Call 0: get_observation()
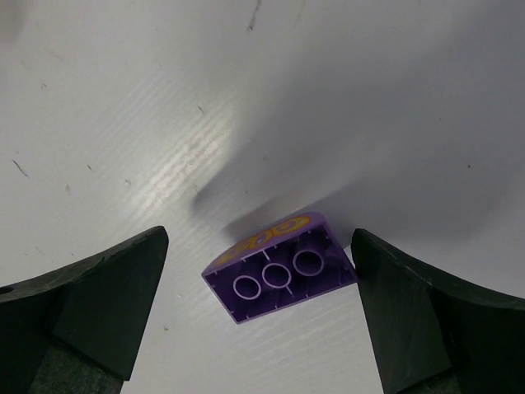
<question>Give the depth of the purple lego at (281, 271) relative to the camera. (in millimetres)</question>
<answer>136</answer>
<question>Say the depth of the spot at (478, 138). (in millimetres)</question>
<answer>126</answer>
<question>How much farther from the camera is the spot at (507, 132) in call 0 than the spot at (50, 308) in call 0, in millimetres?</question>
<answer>49</answer>
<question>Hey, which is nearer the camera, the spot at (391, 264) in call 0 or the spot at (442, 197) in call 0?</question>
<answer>spot at (391, 264) in call 0</answer>
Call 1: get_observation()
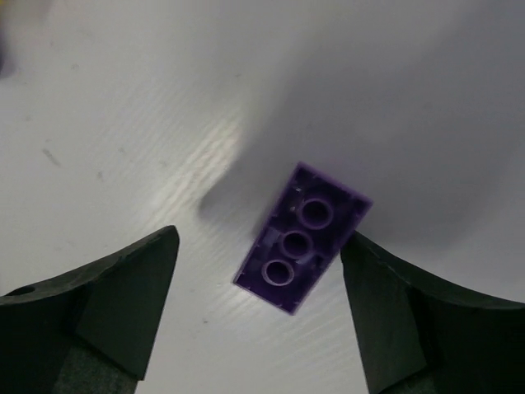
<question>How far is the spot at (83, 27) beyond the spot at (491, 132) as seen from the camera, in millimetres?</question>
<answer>20</answer>
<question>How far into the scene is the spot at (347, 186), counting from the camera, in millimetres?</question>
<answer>140</answer>
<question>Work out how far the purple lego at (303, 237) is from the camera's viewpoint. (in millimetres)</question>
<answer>136</answer>
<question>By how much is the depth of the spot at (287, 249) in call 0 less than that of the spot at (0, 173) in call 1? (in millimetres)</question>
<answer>45</answer>
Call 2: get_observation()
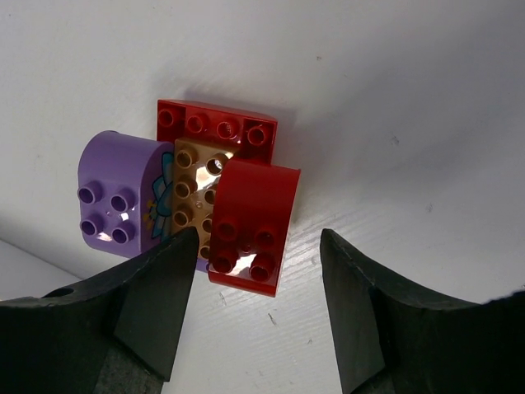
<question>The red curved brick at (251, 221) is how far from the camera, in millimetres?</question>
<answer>133</answer>
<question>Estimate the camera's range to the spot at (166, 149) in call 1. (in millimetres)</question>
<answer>153</answer>
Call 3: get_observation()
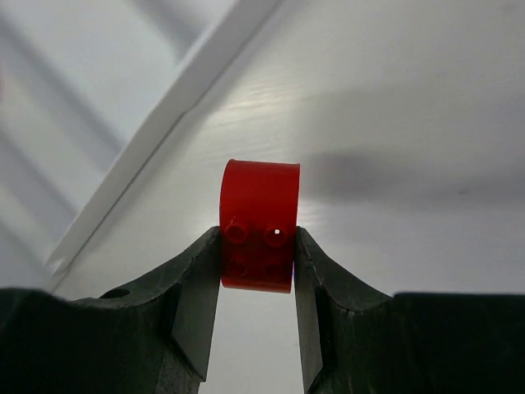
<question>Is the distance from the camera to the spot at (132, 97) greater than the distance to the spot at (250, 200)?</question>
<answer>Yep</answer>
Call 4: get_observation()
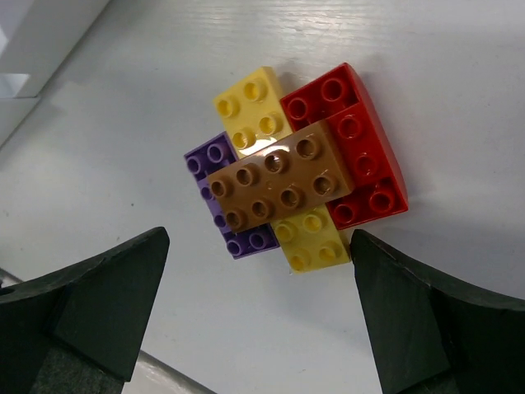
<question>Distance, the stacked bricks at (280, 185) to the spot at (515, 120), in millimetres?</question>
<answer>92</answer>
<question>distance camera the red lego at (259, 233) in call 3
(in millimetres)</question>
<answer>137</answer>
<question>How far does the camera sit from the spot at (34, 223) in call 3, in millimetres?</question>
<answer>301</answer>
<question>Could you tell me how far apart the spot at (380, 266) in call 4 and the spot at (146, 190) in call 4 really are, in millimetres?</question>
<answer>168</answer>
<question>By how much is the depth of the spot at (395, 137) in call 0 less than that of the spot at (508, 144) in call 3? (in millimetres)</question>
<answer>45</answer>
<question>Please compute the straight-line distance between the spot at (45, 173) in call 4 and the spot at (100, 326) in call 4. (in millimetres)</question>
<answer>233</answer>
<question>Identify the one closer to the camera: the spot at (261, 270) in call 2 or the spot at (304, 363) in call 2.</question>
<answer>spot at (261, 270) in call 2</answer>
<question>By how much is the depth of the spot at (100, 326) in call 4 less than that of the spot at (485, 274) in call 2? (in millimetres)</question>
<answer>75</answer>
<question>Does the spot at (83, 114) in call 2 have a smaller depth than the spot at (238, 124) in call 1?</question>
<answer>Nope</answer>
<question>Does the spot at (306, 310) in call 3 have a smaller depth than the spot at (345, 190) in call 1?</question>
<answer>Yep</answer>
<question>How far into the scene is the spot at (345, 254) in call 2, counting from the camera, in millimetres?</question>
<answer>107</answer>
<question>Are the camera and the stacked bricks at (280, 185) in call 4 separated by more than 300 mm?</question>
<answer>Nope</answer>
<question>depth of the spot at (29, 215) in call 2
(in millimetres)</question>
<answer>239</answer>
